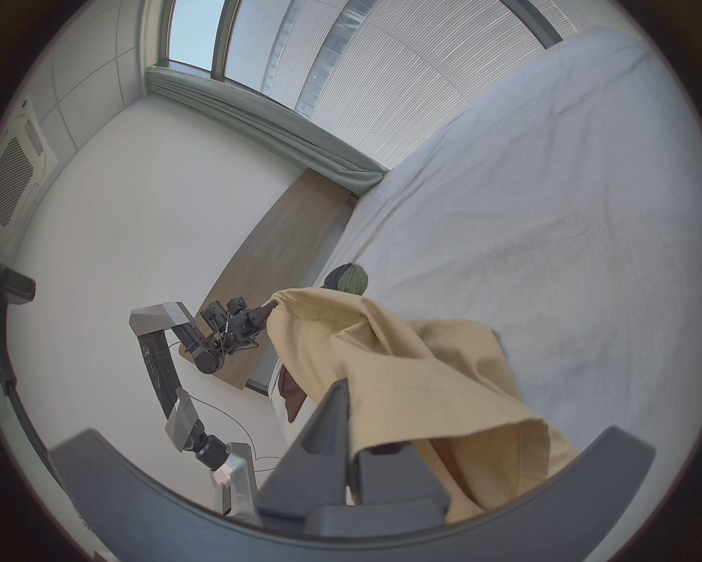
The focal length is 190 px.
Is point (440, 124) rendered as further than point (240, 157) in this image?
No

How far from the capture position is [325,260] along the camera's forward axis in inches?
47.82

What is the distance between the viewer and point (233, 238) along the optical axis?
1014 millimetres

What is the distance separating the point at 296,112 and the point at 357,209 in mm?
810

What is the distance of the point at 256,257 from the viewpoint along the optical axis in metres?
1.000

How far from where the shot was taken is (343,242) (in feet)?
3.348

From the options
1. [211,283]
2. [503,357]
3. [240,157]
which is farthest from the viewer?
[240,157]

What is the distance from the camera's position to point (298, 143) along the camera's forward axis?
3.550 ft

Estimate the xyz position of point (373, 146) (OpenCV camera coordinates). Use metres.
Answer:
(0.156, -0.899, 1.099)

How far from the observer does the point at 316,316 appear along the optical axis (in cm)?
27.4

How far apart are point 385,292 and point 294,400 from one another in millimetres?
410

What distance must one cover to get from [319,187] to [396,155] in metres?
0.587

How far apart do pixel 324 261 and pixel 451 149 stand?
0.920 m

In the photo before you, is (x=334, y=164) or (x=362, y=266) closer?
(x=362, y=266)

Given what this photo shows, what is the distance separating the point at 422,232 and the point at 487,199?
163 millimetres

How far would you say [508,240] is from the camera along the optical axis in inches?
8.13

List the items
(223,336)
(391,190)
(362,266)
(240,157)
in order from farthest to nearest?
(240,157), (391,190), (362,266), (223,336)

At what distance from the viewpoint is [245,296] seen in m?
0.922

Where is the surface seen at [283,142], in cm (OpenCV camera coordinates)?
(-46.6, -97.3, 109.9)

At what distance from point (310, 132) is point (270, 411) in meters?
1.704

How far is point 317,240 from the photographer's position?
3.904 feet

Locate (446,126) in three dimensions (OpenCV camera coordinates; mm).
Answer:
(458, -732, 673)

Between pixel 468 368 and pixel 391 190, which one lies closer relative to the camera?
pixel 468 368
